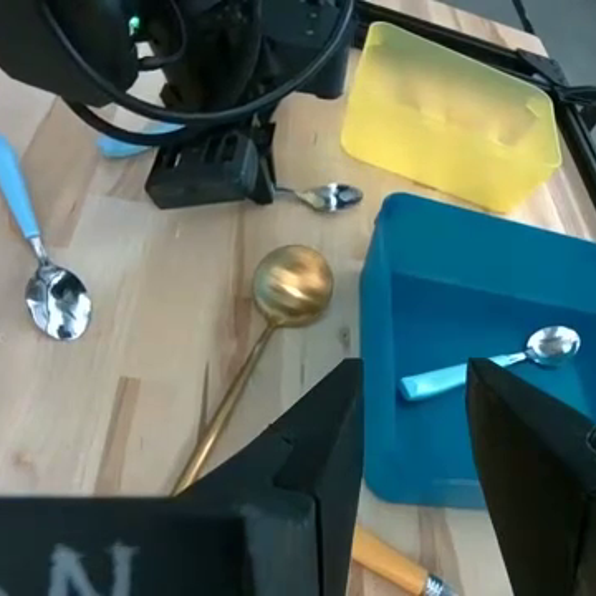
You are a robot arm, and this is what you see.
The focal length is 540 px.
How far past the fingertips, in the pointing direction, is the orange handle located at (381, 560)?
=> 108 millimeters.
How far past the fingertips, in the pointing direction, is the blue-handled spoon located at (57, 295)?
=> 177 millimeters.
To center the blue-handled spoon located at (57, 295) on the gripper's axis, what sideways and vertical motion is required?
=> Left: 186 millimeters, down: 50 millimeters.
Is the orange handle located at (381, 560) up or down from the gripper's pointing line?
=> Down.
